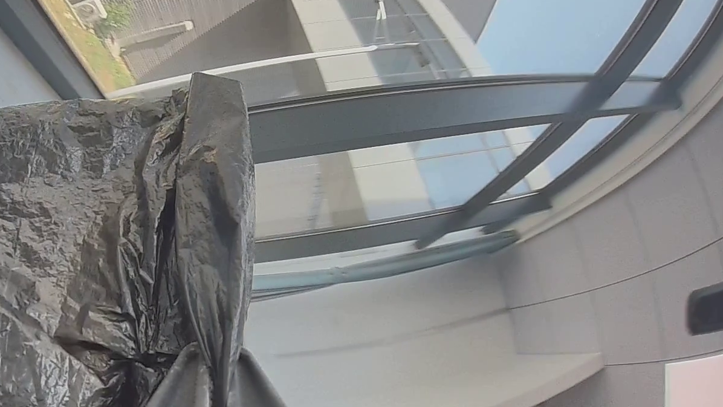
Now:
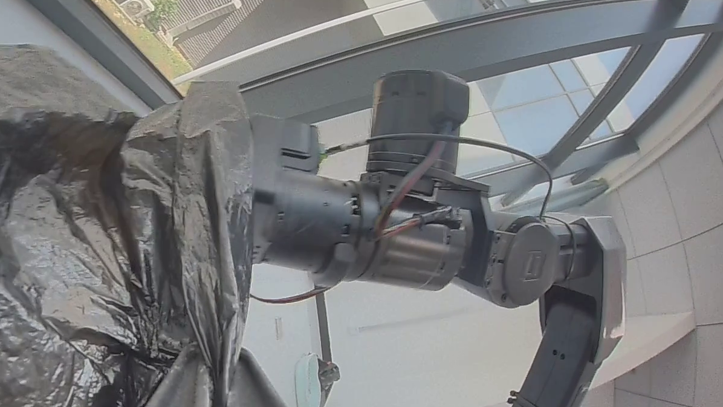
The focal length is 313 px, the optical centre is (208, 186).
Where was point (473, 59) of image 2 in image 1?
[398, 113]
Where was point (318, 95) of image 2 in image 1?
[249, 125]
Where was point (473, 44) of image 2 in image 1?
[401, 99]
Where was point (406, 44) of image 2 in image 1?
[339, 89]
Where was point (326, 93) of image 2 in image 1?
[257, 123]
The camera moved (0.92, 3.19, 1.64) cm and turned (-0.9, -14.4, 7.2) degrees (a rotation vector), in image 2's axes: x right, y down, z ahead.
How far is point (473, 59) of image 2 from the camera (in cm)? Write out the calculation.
In image 1: (398, 113)
Lens distortion: too large to triangulate
Estimated depth: about 65.4 cm
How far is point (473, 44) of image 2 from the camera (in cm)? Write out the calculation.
In image 1: (401, 99)
Lens distortion: too large to triangulate
Estimated depth: about 66.1 cm
